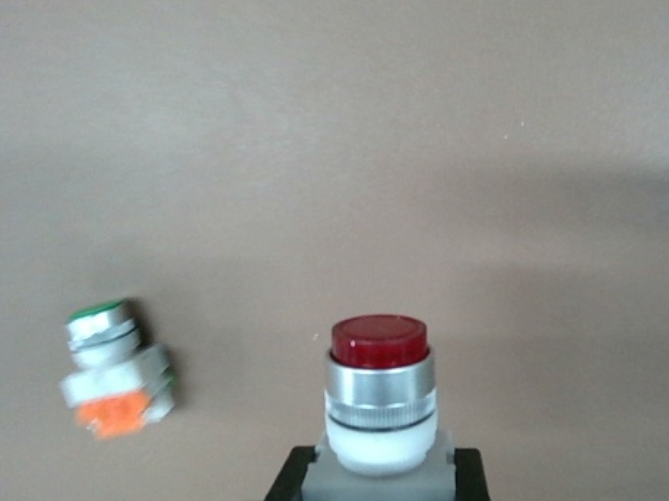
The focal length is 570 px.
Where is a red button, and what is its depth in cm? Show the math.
Position in the image: (367, 341)
Edge pixels: (332, 341), (425, 341)
Apparent size = 425 - 332 = 93 px
True size ≈ 2.2 cm
Depth = focal length * true size / apparent size = 570 * 2.2 / 93 = 13.5 cm
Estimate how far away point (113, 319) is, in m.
0.278
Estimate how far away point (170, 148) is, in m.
0.274
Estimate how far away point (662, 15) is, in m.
0.256
